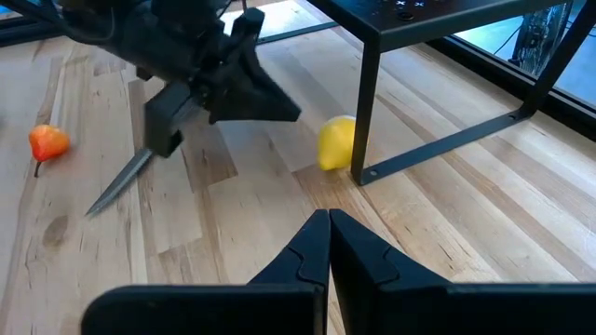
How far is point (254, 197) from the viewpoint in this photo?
0.856ft

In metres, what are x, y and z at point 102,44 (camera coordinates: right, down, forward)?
(-0.166, -0.102, 0.247)

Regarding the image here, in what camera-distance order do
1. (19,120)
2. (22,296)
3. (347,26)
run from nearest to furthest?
1. (347,26)
2. (22,296)
3. (19,120)

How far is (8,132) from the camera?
336 millimetres

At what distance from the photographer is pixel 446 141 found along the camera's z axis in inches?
11.67

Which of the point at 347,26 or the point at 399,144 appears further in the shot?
the point at 399,144

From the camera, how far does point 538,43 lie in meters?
1.521

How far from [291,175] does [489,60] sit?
0.946 feet

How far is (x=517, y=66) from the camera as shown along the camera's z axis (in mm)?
353

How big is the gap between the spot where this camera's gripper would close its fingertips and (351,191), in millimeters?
155

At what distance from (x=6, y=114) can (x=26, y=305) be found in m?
0.277

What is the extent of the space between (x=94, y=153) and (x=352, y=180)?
263mm

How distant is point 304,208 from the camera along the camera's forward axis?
25.1 cm

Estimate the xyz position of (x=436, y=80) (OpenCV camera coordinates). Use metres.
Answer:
(0.163, -0.109, 0.373)

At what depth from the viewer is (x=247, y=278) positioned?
212mm

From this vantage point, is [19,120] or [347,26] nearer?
[347,26]

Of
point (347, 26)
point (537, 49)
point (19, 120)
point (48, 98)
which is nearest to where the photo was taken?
point (347, 26)

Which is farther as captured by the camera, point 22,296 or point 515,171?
point 515,171

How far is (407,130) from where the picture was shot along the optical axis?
31.2 cm

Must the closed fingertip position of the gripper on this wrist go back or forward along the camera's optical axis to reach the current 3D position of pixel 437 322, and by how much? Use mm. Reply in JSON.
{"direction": "back", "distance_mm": 72}

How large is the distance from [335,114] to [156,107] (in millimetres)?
190

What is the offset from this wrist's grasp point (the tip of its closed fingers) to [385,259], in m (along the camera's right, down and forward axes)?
(0.007, 0.002, -0.042)

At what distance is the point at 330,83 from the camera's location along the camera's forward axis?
379 mm

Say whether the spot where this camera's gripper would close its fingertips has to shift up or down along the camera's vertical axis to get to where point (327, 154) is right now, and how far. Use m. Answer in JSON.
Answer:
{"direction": "up", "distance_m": 0.030}

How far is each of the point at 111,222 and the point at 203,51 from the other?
0.160m

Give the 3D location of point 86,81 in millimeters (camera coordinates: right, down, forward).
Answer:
(-296, -118, 407)

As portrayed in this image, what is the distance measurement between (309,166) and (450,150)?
0.446 ft
